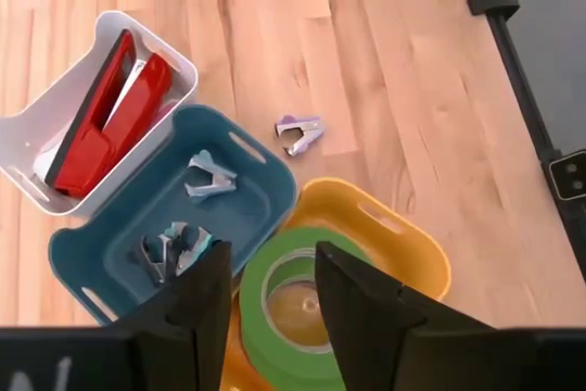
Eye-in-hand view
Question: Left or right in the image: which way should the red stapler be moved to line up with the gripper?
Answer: right

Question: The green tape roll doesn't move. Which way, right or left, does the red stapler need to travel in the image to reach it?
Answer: right

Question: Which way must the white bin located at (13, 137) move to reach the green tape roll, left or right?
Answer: right

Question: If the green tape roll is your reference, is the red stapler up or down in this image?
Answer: up

